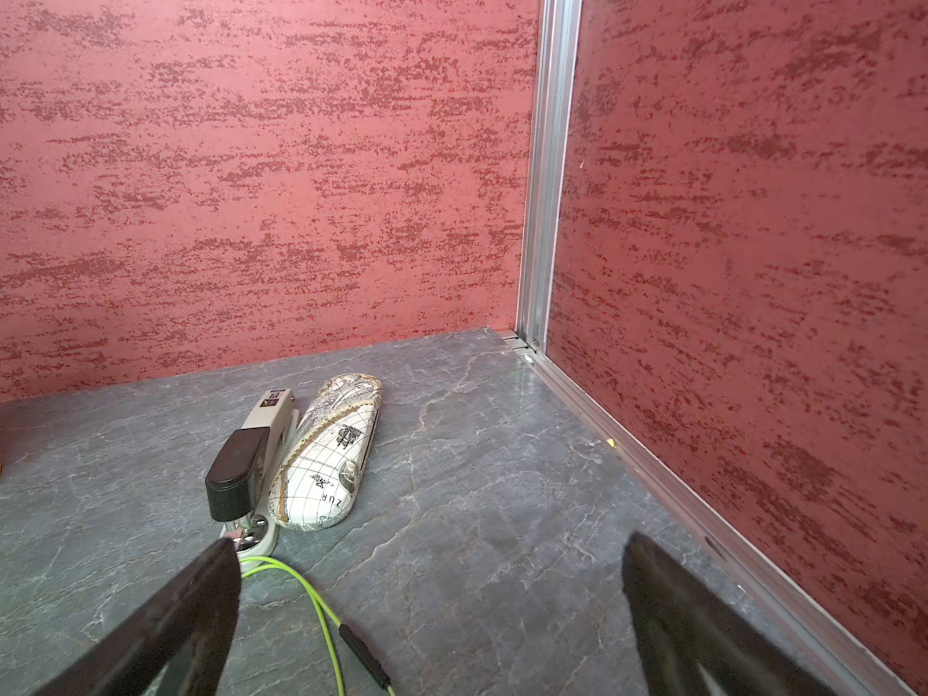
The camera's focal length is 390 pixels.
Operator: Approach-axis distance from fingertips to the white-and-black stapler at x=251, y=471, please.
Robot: 121 millimetres more.
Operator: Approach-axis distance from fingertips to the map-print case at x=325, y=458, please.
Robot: 153 millimetres more.
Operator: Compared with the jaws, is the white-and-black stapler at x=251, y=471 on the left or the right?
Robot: I'd say left.
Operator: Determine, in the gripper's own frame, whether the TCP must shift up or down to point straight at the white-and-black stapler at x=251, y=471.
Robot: It's down in the gripper's frame.
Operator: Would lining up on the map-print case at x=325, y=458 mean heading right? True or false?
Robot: False
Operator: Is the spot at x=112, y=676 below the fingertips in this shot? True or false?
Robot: True.
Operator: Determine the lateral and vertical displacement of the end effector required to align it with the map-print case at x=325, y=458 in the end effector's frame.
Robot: The gripper should go 72 millimetres left and 108 millimetres down.
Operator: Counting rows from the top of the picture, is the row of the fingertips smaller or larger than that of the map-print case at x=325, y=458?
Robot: The row number is larger for the fingertips.
